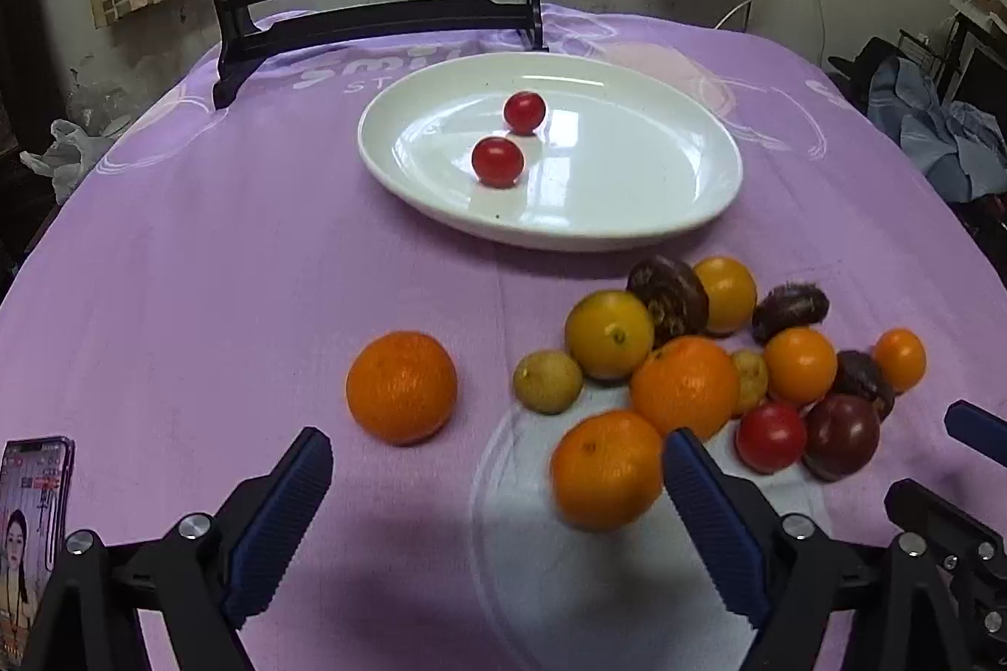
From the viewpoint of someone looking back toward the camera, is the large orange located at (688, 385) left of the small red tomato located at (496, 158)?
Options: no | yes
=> yes
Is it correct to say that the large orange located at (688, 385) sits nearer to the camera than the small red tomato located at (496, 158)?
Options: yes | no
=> yes
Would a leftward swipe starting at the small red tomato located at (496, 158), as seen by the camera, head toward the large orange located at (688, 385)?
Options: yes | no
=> no
